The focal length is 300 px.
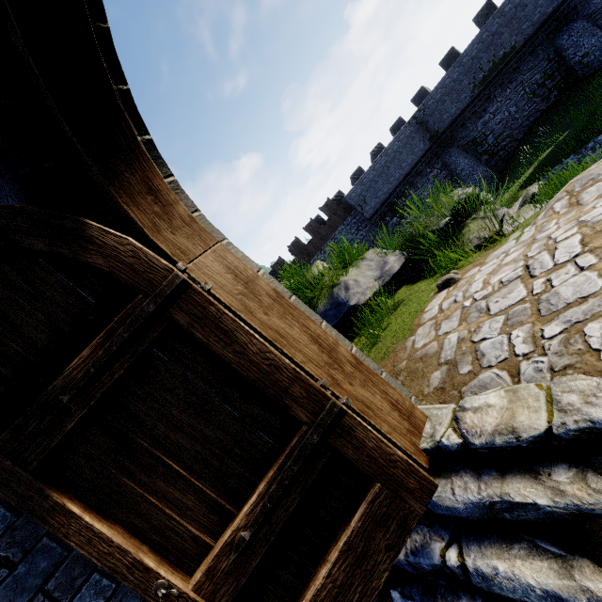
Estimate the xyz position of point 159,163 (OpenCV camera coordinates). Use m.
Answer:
(-1.11, -1.08, 2.36)

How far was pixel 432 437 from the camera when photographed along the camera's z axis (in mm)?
2221

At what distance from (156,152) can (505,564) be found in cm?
349

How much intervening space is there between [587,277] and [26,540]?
4.04 metres

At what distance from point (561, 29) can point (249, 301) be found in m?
27.7

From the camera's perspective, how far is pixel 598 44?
17.0m

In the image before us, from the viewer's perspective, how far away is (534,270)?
106 inches

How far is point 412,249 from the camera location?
643 centimetres

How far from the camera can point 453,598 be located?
181 centimetres

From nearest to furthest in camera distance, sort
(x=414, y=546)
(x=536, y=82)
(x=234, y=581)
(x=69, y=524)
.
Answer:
1. (x=69, y=524)
2. (x=234, y=581)
3. (x=414, y=546)
4. (x=536, y=82)

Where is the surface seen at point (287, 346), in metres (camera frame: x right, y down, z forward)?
(-0.09, 0.32, 2.09)

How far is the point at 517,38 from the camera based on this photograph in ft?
61.1

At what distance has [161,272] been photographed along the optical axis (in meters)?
1.71

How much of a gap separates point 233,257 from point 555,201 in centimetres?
421

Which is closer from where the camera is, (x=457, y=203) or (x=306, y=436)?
(x=306, y=436)

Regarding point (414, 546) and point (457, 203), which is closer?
point (414, 546)

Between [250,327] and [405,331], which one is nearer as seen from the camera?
[250,327]

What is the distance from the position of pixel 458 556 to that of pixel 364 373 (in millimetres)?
1200

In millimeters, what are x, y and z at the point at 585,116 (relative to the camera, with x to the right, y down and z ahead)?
(13648, -8866, 14438)

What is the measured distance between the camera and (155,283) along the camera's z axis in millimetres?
1699

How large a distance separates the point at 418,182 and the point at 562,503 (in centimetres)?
2616

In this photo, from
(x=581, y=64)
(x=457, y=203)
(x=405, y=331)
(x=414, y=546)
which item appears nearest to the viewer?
(x=414, y=546)

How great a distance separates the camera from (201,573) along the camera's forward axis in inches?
61.3
